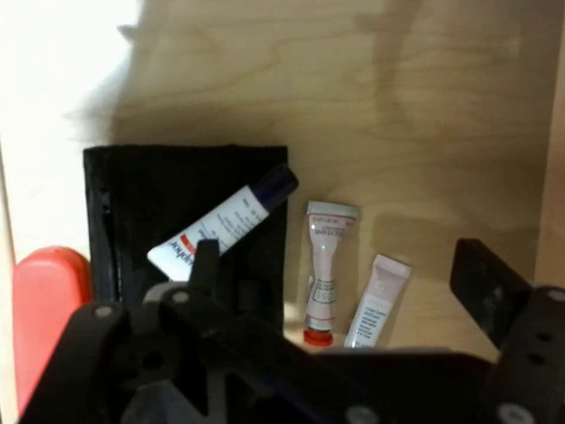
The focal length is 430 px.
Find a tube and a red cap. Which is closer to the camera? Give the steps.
Tube: pixel (228, 222), depth ≈ 21.4 cm
Red cap: pixel (319, 339), depth ≈ 24.2 cm
Depths: 21.4 < 24.2
Closer: tube
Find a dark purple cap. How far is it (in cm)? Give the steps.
Location: (277, 184)
Endpoints: (258, 199), (294, 174)
Size in the image = sqrt((294 - 258)^2 + (199 - 174)^2) = 44 px
Actual size ≈ 2.2 cm
Depth = focal length * actual size / size in the image = 430 * 2.2 / 44 = 21.5 cm
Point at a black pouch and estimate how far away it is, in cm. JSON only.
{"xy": [157, 186], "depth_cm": 21.4}
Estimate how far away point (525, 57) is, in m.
0.23
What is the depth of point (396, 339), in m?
0.26
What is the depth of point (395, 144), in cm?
23.7
